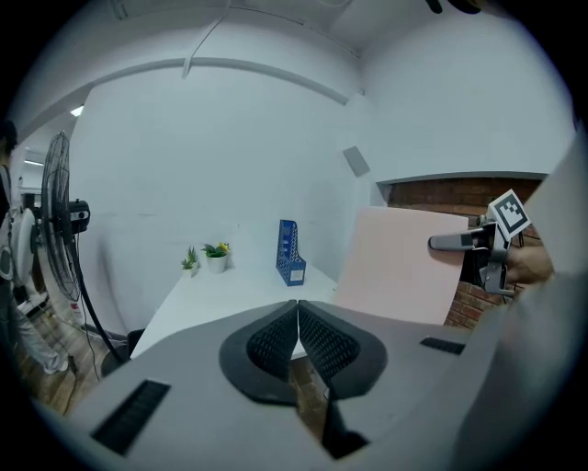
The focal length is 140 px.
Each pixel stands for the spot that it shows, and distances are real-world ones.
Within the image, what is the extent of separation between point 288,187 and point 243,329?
837mm

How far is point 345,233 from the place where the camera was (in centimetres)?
103.7

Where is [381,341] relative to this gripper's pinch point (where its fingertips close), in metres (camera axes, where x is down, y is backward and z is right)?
(-0.002, 0.061, 0.033)

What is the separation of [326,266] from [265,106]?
1.190m

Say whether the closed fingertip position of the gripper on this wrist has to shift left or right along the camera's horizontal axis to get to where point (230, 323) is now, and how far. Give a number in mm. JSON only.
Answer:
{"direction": "left", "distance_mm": 45}

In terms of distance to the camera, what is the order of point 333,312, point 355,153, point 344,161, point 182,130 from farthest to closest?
point 344,161 → point 355,153 → point 182,130 → point 333,312

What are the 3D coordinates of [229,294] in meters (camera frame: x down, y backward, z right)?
(0.252, -0.509, -0.266)

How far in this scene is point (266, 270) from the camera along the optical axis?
79.5 centimetres

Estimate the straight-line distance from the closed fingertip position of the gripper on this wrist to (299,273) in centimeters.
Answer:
55.1

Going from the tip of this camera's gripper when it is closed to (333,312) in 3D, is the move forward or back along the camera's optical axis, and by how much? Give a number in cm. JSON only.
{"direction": "back", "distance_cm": 2.6}

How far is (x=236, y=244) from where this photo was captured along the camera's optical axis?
76.6 cm

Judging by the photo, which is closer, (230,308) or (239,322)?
(239,322)

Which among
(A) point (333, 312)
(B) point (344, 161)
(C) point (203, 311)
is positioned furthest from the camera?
(B) point (344, 161)

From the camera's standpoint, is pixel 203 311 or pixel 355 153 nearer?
pixel 203 311

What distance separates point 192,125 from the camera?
57.0 cm

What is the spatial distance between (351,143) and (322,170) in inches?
15.84

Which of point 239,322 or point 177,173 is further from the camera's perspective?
point 177,173

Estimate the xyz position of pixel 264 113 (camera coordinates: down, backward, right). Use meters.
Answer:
(-0.754, -0.703, -0.190)

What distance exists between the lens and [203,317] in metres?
0.358

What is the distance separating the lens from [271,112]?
717 millimetres

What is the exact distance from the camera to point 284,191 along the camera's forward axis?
0.825 meters

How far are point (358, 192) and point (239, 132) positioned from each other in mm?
924

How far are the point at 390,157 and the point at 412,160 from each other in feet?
0.562

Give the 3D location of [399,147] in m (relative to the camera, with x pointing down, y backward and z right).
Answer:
(-0.584, -0.722, 0.714)

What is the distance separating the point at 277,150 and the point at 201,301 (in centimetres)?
87.2

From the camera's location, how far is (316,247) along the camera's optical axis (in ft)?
3.144

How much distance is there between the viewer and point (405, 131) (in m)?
0.659
